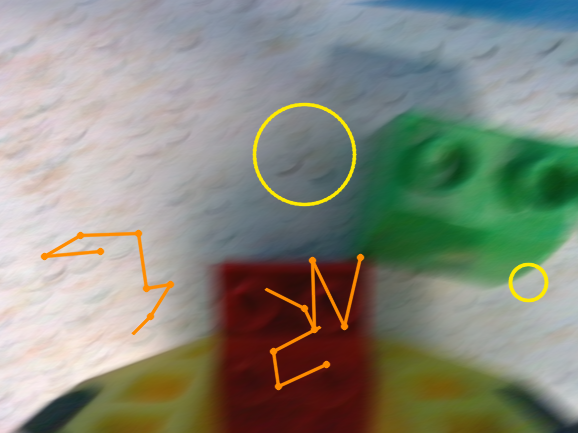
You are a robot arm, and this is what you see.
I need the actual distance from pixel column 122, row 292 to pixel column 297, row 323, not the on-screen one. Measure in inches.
About 2.0in apart.
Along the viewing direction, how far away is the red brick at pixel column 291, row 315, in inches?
3.0in or so.
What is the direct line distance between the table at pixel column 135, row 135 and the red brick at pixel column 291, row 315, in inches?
~2.3in
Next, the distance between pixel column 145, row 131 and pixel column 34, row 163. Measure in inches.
roughly 1.3in
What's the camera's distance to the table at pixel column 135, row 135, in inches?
It's roughly 3.5in from the lens.
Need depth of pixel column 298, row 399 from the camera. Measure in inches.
Roughly 2.9in from the viewpoint.
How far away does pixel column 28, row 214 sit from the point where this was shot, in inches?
About 3.7in from the camera.
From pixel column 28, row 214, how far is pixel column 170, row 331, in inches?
Around 1.9in, point to point.
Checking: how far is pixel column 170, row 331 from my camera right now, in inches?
Pixel column 170, row 331 sits about 3.8in away.
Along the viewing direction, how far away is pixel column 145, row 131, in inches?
That's 3.5in.
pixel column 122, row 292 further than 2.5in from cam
Yes
